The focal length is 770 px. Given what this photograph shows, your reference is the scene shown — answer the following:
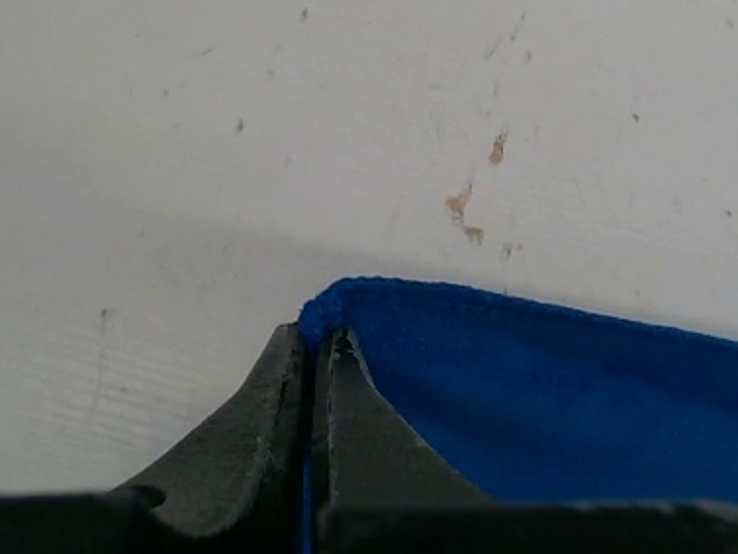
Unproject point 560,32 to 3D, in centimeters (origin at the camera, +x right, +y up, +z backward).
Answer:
(8.8, 11.2, -34.2)

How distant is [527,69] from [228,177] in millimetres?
141

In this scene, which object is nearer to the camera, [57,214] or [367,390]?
[367,390]

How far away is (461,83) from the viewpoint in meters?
0.32

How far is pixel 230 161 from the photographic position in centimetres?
29.6

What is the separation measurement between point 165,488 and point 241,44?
10.46 inches

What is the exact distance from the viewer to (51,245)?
10.79 inches

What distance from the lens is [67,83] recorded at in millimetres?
295

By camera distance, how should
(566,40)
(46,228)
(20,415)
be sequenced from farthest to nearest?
(566,40) > (46,228) > (20,415)

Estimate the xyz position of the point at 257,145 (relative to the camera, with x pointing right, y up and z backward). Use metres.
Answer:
(-0.044, 0.052, -0.300)

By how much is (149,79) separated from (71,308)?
98mm

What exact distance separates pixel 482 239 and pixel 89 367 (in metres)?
0.15

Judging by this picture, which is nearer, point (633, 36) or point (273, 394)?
point (273, 394)

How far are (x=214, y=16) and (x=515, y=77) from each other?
0.13 m

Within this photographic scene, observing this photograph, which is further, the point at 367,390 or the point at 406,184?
the point at 406,184

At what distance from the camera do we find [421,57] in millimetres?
325

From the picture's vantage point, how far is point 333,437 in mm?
93

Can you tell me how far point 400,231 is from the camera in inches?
11.73

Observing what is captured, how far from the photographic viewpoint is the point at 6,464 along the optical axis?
0.25 metres

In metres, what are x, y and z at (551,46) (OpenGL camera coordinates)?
(0.082, 0.105, -0.339)

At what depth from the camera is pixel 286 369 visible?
120 millimetres

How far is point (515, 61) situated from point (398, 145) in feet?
0.23

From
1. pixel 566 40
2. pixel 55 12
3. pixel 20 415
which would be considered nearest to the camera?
pixel 20 415
